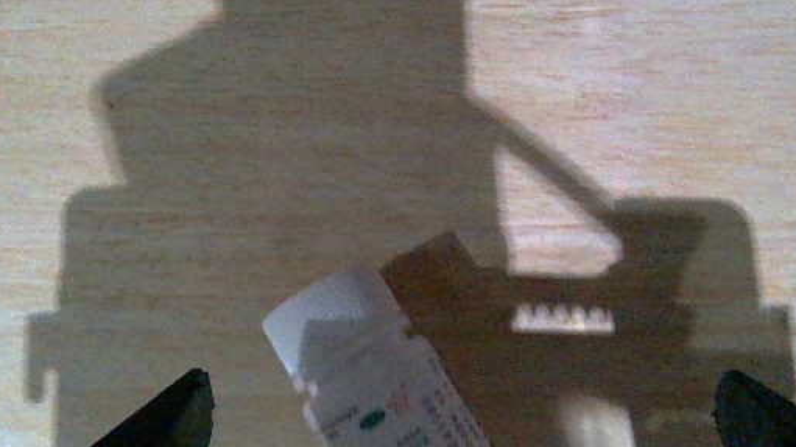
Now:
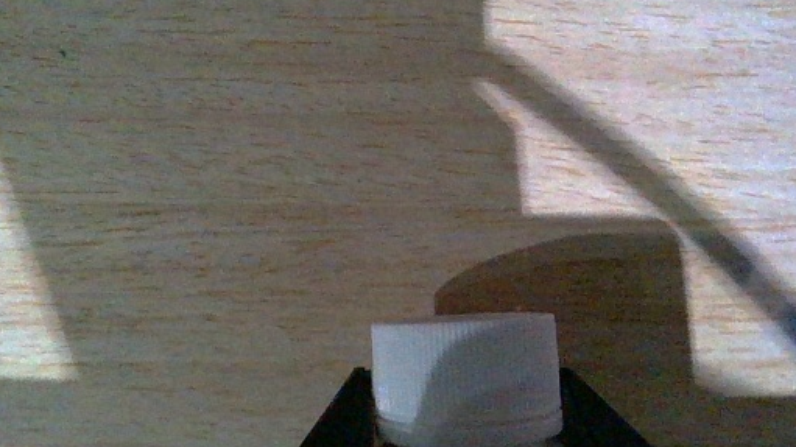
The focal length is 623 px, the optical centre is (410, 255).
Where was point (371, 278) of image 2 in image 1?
[328, 266]
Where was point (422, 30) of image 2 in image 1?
[369, 88]
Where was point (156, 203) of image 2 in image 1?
[174, 212]
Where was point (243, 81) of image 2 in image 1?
[240, 125]
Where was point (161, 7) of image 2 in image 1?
[183, 72]
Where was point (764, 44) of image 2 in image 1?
[618, 96]
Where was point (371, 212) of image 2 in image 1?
[329, 219]
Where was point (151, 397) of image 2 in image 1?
[165, 355]
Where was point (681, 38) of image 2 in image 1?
[557, 92]
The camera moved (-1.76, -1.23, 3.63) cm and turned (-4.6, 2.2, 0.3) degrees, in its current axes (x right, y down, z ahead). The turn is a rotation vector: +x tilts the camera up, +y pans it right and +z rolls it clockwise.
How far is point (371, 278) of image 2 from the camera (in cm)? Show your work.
Match in image 1: (328, 266)
Lens distortion: small
Without the rotation = (328, 266) rotated by (4.6, -2.2, -0.3) degrees = (303, 216)
Shift in x = 303 - 371 = -68 px
Pixels from centre = 303 - 410 = -107 px
Depth = (focal length · move right - pixels from centre · move ahead) / shift = (623 · (-1.76) - (-107) · 3.63) / (-68) = (-1096.48 - (-388.41)) / (-68) = -708.07 / (-68) = 10.4 cm
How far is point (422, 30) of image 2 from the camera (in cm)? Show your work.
Match in image 1: (369, 88)
Lens distortion: small
Without the rotation = (369, 88) rotated by (4.6, -2.2, -0.3) degrees = (343, 33)
Shift in x = 343 - 422 = -79 px
Pixels from centre = 343 - 410 = -67 px
Depth = (focal length · move right - pixels from centre · move ahead) / shift = (623 · (-1.76) - (-67) · 3.63) / (-79) = (-1096.48 - (-243.21)) / (-79) = -853.27 / (-79) = 10.8 cm
